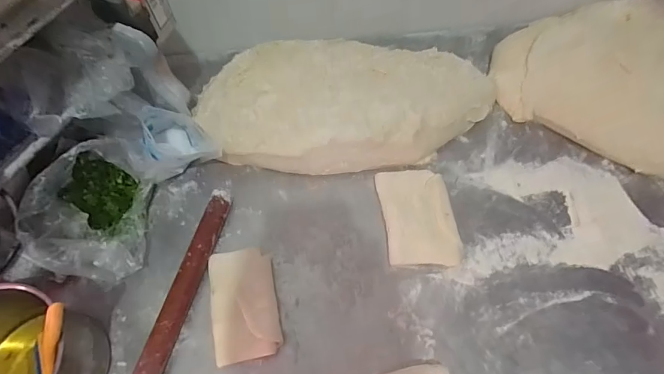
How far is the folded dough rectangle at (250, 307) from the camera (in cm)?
47.1
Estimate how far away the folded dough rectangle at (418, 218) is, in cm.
52.2
